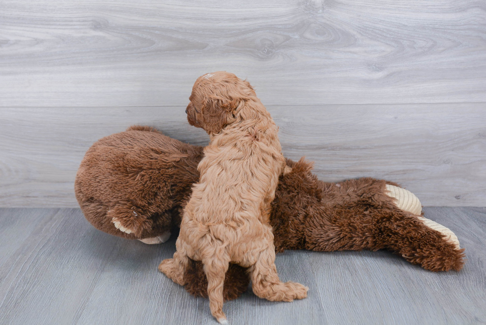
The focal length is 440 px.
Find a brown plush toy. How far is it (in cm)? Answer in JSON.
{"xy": [298, 218], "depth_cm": 62.8}
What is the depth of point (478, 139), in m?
0.699
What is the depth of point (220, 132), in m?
0.544
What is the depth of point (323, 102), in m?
0.673
